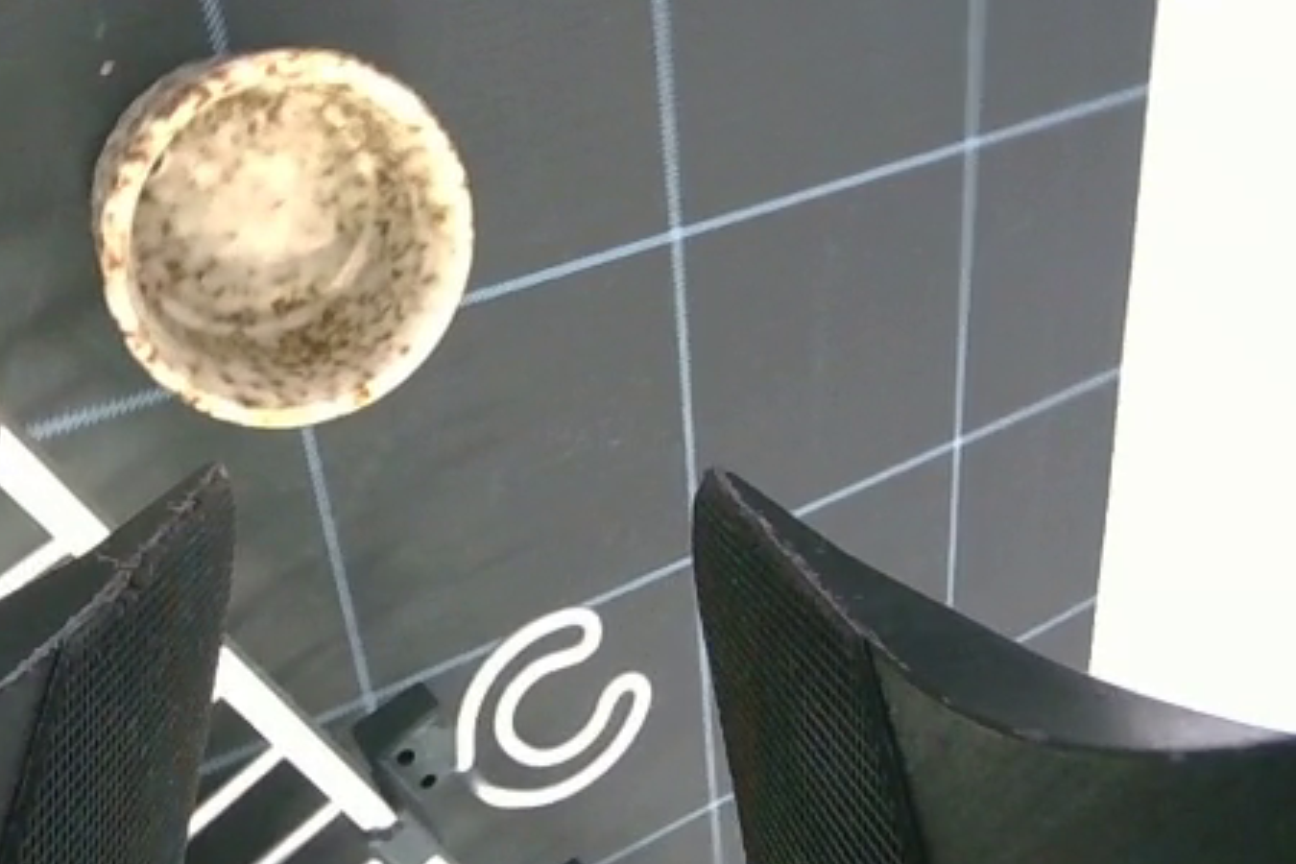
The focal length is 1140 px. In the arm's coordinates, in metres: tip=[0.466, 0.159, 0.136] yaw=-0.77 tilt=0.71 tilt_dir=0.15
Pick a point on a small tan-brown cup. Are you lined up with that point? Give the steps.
Small tan-brown cup: at (283, 194)
Where the gripper would land if lowered vertically: (221, 296)
Offset right in the image ≈ 0.015 m
Offset up in the image ≈ 0.020 m
Image right, in the arm's axes = (cos(yaw), sin(yaw)) = (cos(-0.77), sin(-0.77)) = (0.718, -0.696)
Image up, in the arm's axes = (-sin(yaw), cos(yaw)) = (0.696, 0.718)
Move = offset right × image right + offset up × image up = 0.015 × (0.718, -0.696) + 0.020 × (0.696, 0.718) = (0.025, 0.004) m
Target = tip + move = (0.466, 0.159) + (0.025, 0.004) = (0.491, 0.163) m
Distance to move = √(0.025² + 0.004²) = 0.025 m
Lined up (within 0.02 m)? 0.025 ≥ 0.02, so no
